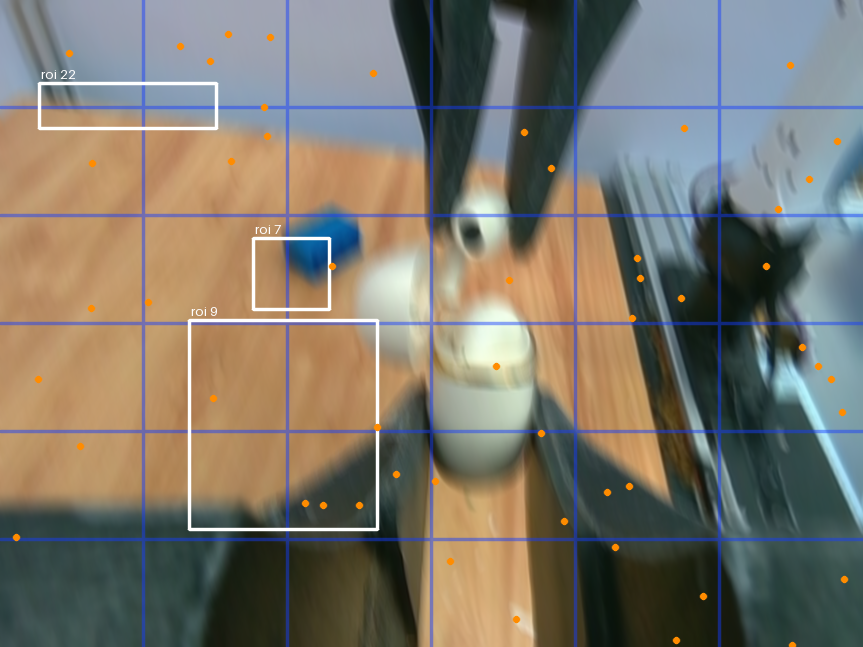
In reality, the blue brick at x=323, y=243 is 52 mm wide.
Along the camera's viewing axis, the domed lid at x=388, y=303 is 113 mm out.
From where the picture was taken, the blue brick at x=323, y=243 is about 539 mm away.
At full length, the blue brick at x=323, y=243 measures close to 75 mm.
